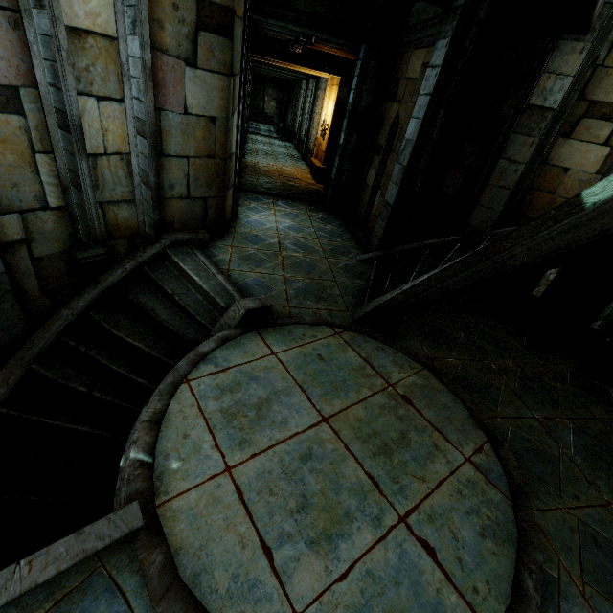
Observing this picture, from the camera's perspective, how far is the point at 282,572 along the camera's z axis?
2.01m

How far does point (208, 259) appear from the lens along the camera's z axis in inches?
201

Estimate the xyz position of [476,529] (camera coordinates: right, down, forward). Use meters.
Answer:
(1.37, 1.79, 2.47)

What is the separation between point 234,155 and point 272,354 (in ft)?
13.8

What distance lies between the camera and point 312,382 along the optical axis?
3.41 meters

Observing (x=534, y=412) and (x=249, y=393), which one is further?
(x=534, y=412)

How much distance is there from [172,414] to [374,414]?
197cm

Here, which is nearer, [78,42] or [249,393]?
[249,393]

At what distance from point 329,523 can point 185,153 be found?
517 centimetres

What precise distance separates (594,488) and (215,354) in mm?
4074

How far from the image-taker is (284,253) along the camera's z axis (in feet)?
19.9

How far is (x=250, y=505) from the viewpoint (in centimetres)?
229

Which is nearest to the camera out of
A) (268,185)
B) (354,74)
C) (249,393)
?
(249,393)

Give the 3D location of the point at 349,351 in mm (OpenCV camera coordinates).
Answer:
(552, 589, 3967)

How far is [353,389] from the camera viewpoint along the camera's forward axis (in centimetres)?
345

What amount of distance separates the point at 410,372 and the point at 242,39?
6.04 m

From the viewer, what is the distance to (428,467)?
2830mm

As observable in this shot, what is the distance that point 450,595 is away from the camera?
2.08 metres

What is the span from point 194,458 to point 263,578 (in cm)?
97

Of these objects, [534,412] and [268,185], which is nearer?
[534,412]

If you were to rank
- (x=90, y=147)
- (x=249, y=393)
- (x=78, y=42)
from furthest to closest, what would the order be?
1. (x=90, y=147)
2. (x=78, y=42)
3. (x=249, y=393)

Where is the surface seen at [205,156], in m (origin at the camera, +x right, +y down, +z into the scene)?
(-1.65, -2.45, 5.02)

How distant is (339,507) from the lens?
2.40 m
